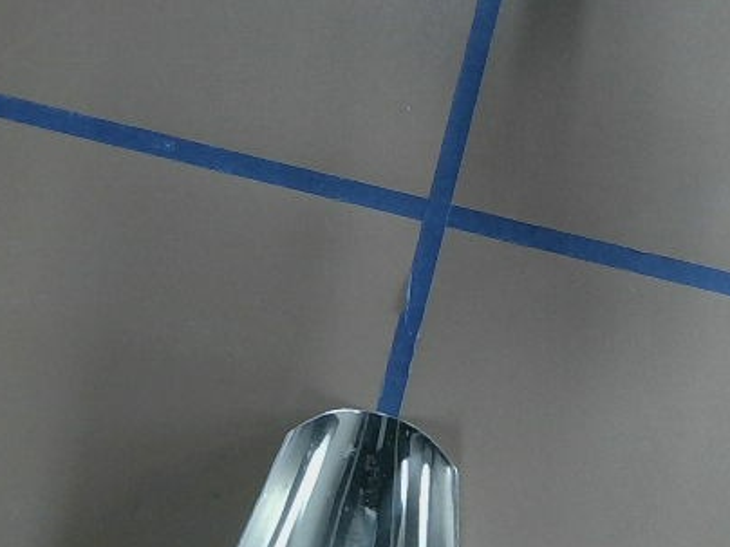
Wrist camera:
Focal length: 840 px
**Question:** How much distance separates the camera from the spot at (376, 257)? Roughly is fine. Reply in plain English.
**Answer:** From the lens, the spot at (376, 257) is about 0.36 meters away.

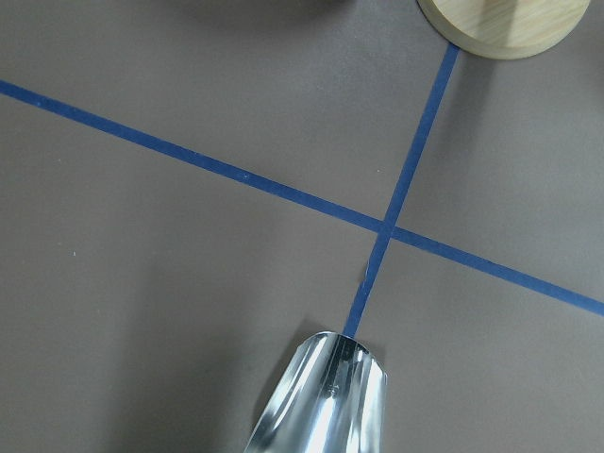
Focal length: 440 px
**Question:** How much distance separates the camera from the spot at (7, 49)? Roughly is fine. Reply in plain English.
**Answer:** From the lens, the spot at (7, 49) is about 0.33 meters away.

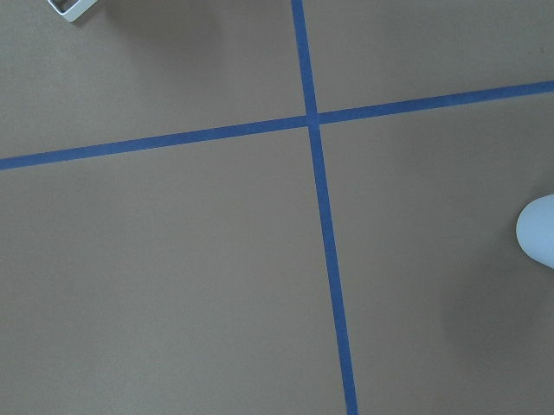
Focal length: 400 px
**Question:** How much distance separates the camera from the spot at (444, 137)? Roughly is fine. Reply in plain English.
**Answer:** From the lens, the spot at (444, 137) is about 0.35 meters away.

